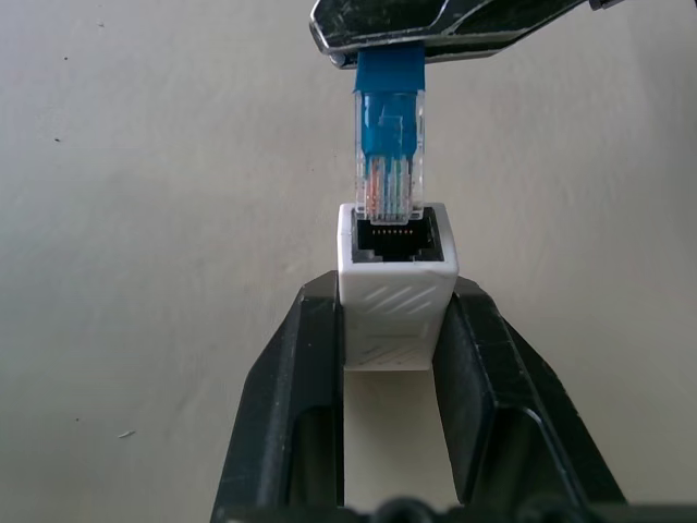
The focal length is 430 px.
What is the depth value of the white coupler? Answer in a sentence.
The range from the camera to the white coupler is 7.8 cm.
How far away from the viewer does pixel (87, 78) sit? Answer in a sentence.
Pixel (87, 78) lies at roughly 13.0 cm from the camera.
From the camera, how far is pixel (119, 397)? Answer in a sentence.
The depth of pixel (119, 397) is 9.4 cm.
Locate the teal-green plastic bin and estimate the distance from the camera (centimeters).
I don't see the teal-green plastic bin anywhere in the frame.
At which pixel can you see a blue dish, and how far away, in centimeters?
I can't answer that: there isn't a blue dish in the photo.
At what distance from the camera does the plug appear? Answer in a sentence.
Seen from the camera, the plug lies at a depth of 7.4 cm.
